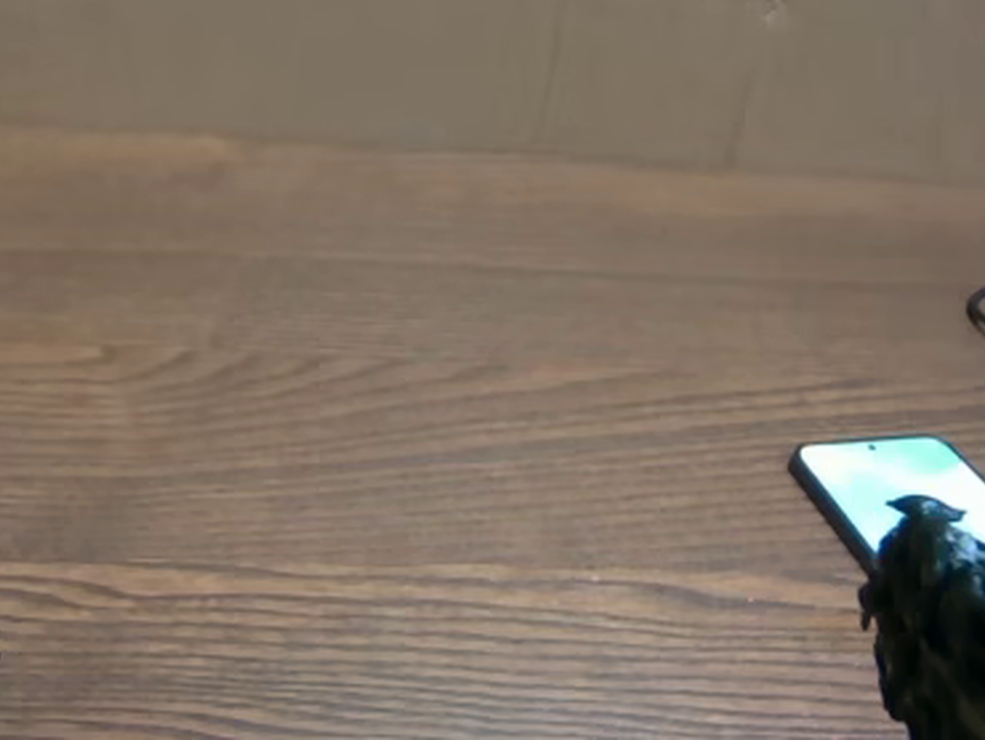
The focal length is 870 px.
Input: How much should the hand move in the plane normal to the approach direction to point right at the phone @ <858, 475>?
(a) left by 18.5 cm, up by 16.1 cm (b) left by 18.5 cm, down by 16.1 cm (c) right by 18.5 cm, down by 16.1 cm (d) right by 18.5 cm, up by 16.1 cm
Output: c
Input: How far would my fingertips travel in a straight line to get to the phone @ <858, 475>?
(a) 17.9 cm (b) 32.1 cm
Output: b
